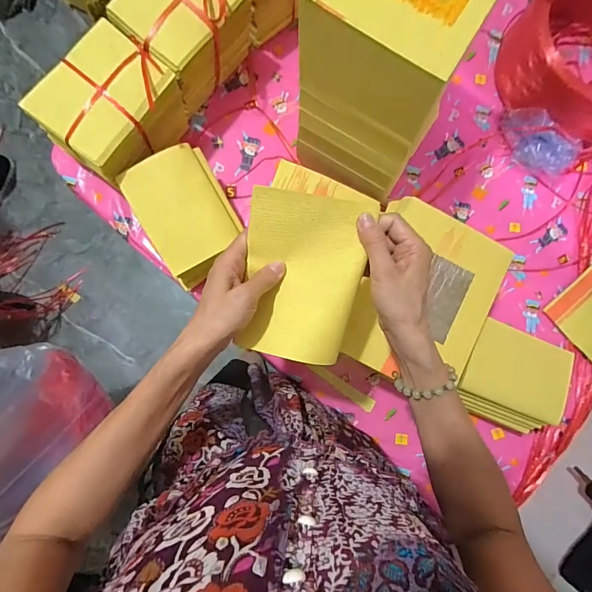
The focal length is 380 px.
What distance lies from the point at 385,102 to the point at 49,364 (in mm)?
837

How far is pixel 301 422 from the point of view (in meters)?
0.440

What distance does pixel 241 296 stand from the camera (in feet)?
1.104

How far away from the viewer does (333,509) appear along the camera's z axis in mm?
277

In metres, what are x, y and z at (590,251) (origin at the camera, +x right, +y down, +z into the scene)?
(0.549, -0.081, 0.689)

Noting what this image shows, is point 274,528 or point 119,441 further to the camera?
point 119,441

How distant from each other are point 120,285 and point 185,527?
1.279 metres

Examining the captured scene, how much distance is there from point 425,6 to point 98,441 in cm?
50.4

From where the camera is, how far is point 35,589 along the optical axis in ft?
0.877

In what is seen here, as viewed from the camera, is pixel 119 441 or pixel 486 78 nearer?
pixel 119 441

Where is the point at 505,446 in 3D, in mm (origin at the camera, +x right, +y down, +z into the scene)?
(365, 264, 633)

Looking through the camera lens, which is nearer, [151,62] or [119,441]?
[119,441]

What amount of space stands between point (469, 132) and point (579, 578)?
71.3 cm

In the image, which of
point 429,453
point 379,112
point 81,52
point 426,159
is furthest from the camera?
point 426,159

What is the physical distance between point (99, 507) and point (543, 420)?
57.0cm

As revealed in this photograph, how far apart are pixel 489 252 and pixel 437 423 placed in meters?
0.260

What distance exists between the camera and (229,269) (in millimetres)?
352

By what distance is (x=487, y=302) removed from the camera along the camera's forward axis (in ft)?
1.652

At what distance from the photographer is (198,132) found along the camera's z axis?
0.667 metres

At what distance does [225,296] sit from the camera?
33.5 centimetres

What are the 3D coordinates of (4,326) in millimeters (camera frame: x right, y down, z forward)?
(-981, 107, 1291)

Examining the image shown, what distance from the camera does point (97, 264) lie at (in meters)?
1.364

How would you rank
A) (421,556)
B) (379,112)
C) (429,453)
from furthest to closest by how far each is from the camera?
(379,112) → (429,453) → (421,556)
